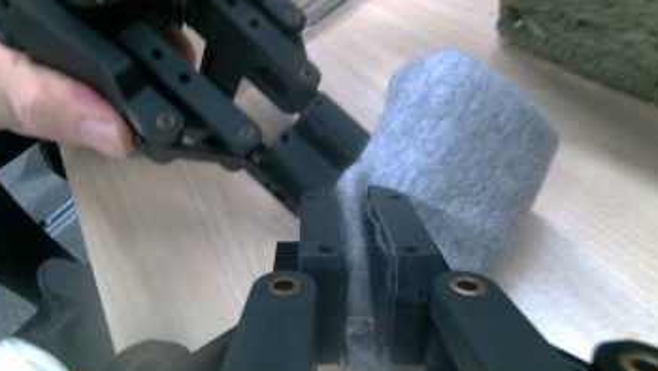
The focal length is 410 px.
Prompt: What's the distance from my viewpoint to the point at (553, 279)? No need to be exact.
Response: 0.12 m

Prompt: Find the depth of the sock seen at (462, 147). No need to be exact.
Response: 0.09 m

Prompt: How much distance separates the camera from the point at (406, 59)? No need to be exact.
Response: 0.19 m

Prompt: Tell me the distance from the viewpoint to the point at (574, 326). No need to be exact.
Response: 0.11 m

